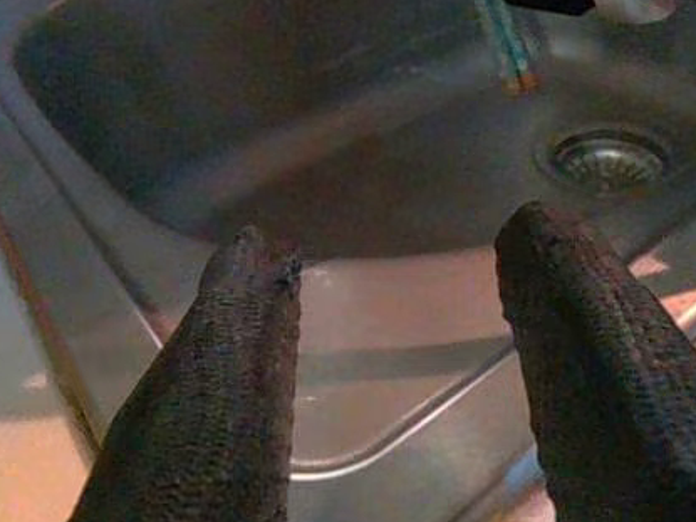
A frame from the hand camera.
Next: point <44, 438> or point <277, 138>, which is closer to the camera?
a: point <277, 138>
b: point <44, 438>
b
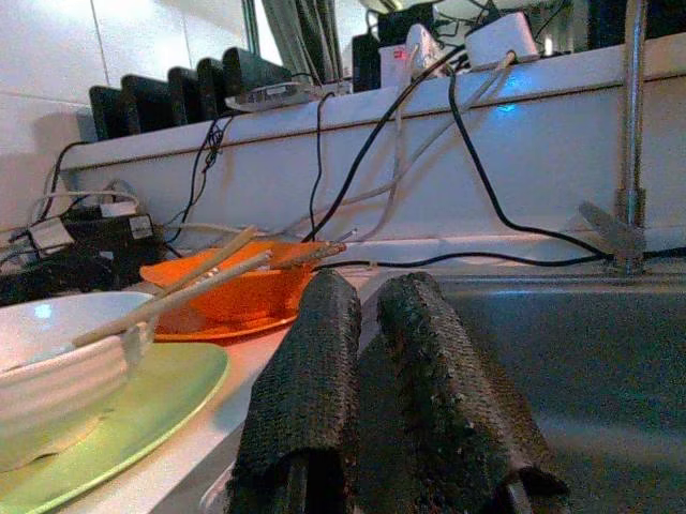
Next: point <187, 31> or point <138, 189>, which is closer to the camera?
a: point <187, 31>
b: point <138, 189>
b
